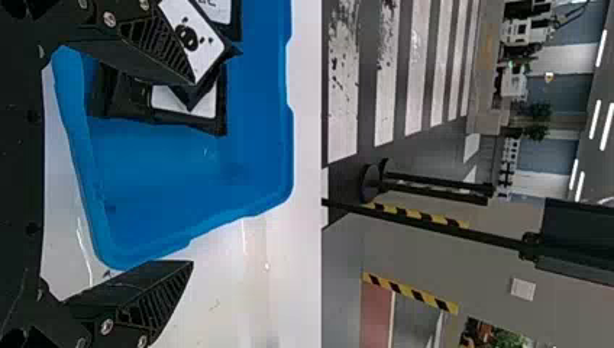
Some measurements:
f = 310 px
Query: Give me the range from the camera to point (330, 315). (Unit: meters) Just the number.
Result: 2.40
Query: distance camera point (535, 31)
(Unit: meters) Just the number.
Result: 7.77
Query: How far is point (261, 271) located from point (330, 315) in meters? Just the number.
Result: 2.13
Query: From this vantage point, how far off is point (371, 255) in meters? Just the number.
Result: 2.66
